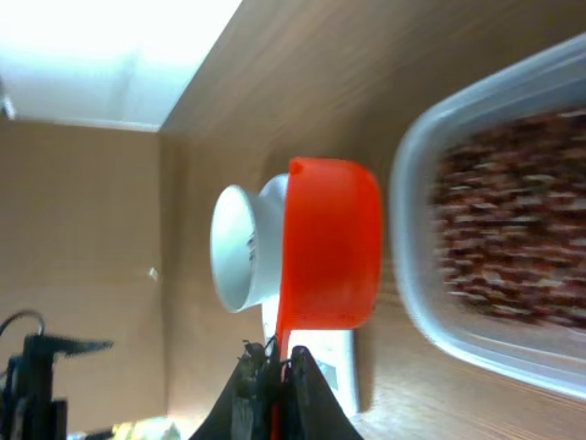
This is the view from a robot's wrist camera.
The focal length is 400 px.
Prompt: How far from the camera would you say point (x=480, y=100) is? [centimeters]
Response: 16.5cm

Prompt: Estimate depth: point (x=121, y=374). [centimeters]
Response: 107.1cm

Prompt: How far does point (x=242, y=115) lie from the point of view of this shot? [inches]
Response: 23.1in

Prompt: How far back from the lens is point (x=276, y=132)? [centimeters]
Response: 48.8cm

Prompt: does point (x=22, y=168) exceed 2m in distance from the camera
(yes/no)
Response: no

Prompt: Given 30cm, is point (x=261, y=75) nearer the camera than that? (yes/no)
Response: no

